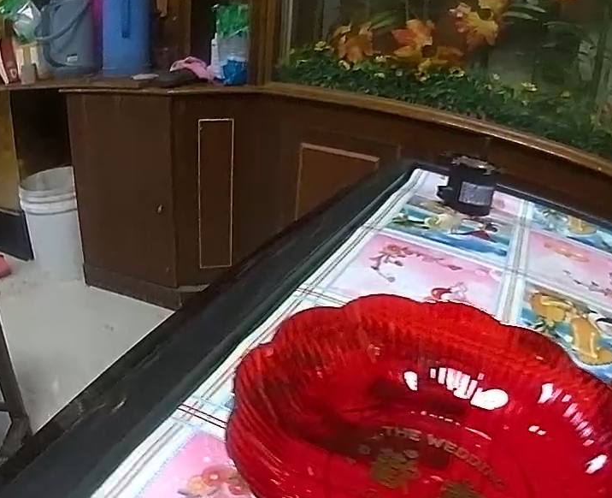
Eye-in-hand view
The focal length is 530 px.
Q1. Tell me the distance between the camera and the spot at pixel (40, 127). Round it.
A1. The depth at the spot at pixel (40, 127) is 1.8 meters.

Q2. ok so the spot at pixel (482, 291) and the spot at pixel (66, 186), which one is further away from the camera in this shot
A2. Looking at the spot at pixel (482, 291) and the spot at pixel (66, 186), the one further back is the spot at pixel (66, 186).

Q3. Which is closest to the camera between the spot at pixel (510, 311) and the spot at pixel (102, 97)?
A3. The nearer to the camera, of the spot at pixel (510, 311) and the spot at pixel (102, 97), is the spot at pixel (510, 311).

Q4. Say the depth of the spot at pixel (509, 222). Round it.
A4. The estimated depth of the spot at pixel (509, 222) from the camera is 0.6 meters.

